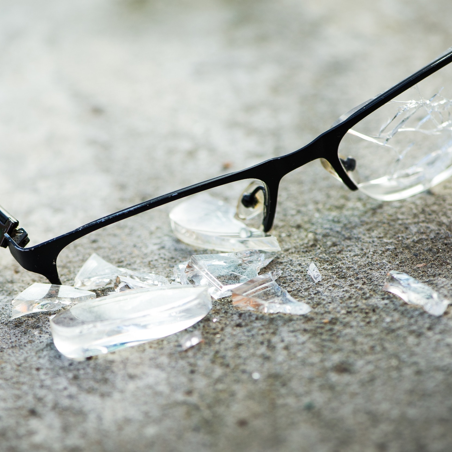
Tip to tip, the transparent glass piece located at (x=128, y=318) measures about 0.036 meters.
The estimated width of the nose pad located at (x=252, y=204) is 0.007 meters.
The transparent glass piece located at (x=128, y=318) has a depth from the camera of 0.141 meters.
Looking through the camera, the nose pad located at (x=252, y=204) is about 0.171 meters away.
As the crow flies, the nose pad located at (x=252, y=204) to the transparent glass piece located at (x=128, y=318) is 0.050 meters.
